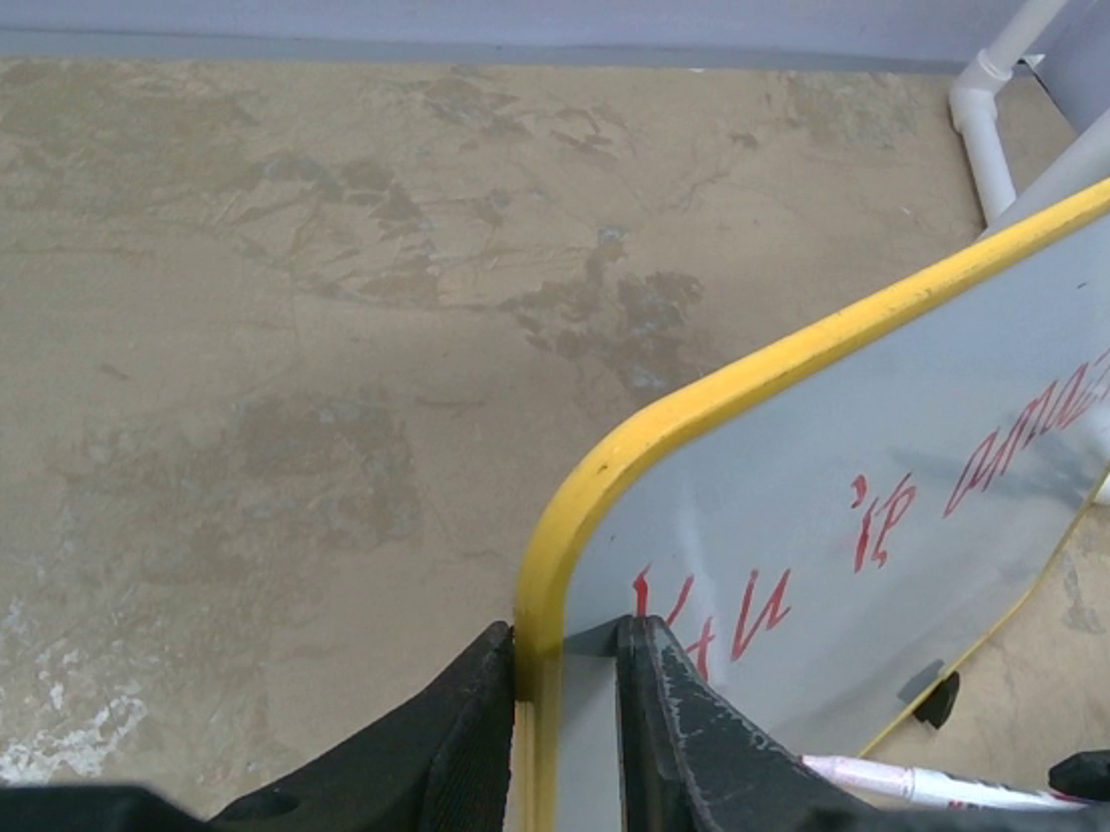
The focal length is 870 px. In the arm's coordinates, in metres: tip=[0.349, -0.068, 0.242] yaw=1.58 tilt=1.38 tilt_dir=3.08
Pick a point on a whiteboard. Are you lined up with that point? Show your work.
Whiteboard: at (827, 507)
Spot straight below the gripper: (578, 631)
Offset right in the image ~ 0.055 m
Offset up in the image ~ 0.035 m
Image right, in the arm's axes = (cos(yaw), sin(yaw)) = (cos(1.58), sin(1.58)) = (-0.009, 1.000)
Image up, in the arm's axes = (-sin(yaw), cos(yaw)) = (-1.000, -0.009)
Move = offset right * image right + offset up * image up = 0.055 * (-0.009, 1.000) + 0.035 * (-1.000, -0.009) = (-0.035, 0.055) m
New position = tip + move = (0.349, -0.068) + (-0.035, 0.055) = (0.314, -0.013) m
Length of the move = sqrt((-0.035)**2 + 0.055**2) = 0.065 m
Lined up (within 0.02 m)? 0.065 >= 0.02, so no
